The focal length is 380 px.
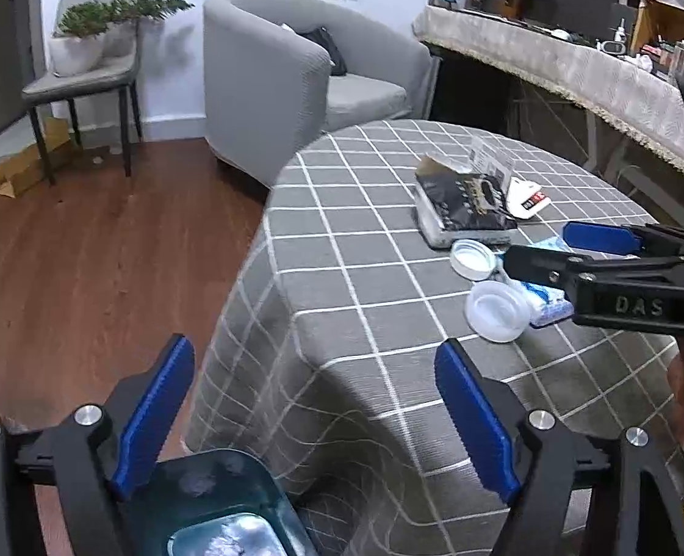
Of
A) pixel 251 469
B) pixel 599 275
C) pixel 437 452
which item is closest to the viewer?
pixel 599 275

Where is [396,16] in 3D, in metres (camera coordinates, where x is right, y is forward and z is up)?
(0.279, 1.420, 1.195)

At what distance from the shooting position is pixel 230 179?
4.209ft

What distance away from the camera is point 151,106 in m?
1.372

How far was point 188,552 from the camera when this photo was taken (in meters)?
0.445

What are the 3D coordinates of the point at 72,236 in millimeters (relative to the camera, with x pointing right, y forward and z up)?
(-831, 941, 110)

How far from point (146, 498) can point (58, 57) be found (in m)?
1.304

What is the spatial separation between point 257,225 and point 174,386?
104.4 centimetres

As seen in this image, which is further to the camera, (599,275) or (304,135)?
(304,135)

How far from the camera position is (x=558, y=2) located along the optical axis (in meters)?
1.110

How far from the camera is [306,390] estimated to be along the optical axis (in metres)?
0.202

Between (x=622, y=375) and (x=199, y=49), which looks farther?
(x=199, y=49)

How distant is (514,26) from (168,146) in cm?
148.2

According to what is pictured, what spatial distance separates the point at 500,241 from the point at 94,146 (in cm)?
175.4

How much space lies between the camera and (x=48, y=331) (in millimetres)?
690

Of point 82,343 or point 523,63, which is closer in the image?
point 82,343

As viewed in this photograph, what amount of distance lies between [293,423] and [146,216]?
1060 millimetres

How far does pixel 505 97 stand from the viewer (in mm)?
1586

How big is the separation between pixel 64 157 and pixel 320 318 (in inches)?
64.65

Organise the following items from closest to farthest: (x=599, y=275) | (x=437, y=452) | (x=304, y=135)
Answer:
(x=599, y=275)
(x=437, y=452)
(x=304, y=135)

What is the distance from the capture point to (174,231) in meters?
1.031

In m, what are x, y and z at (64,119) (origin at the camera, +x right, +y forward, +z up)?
(-1.203, 1.195, 0.665)

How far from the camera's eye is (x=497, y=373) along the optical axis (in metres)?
0.179
